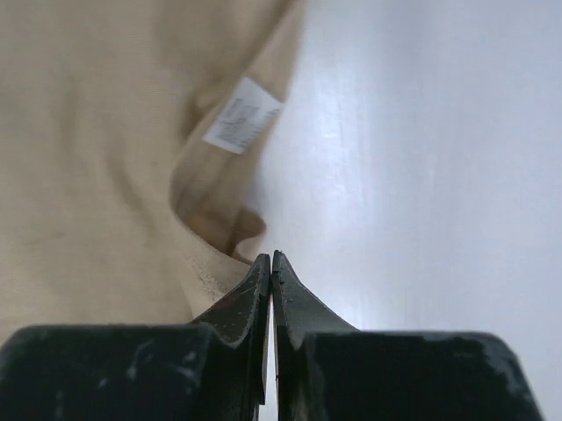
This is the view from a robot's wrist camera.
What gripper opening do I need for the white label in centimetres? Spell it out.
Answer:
Two centimetres
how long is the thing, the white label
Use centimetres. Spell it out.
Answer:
Three centimetres
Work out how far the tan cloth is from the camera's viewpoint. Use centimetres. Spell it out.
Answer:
Seventeen centimetres
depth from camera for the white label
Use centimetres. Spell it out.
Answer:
Sixteen centimetres
